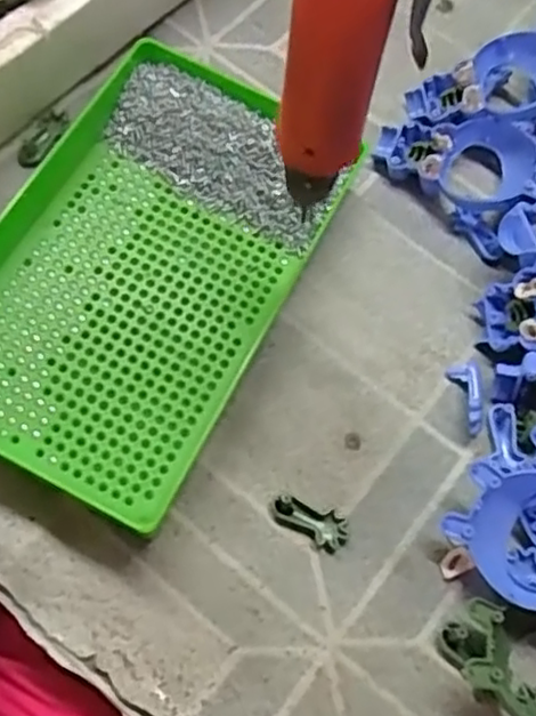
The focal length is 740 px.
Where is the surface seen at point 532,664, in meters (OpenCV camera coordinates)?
(0.124, 0.144, 0.356)

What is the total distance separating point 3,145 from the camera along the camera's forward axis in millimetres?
419

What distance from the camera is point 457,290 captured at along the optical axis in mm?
427

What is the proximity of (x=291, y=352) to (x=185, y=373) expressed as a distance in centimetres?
6.1

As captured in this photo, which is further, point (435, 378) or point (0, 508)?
point (435, 378)

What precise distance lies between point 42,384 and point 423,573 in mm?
209

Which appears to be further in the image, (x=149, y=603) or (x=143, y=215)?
(x=143, y=215)

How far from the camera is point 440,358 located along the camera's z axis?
1.337 ft

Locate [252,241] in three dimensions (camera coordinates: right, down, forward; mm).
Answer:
(-9, -65, 411)

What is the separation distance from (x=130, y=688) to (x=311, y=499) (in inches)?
4.76

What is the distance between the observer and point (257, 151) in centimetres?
41.0

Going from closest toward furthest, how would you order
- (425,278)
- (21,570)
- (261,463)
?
1. (21,570)
2. (261,463)
3. (425,278)

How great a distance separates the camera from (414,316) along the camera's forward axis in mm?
417

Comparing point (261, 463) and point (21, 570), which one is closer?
point (21, 570)

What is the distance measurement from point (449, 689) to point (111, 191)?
1.008ft

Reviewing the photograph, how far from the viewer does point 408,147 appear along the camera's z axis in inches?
17.65

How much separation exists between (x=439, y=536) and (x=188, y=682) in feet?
0.45

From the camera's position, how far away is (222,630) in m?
0.35

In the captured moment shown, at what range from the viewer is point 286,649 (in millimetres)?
347

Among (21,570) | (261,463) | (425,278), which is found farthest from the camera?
(425,278)

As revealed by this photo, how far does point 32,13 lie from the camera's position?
397 millimetres

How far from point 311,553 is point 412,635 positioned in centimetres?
6.0

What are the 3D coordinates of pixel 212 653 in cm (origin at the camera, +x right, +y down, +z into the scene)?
(-2.5, 13.5, 34.3)
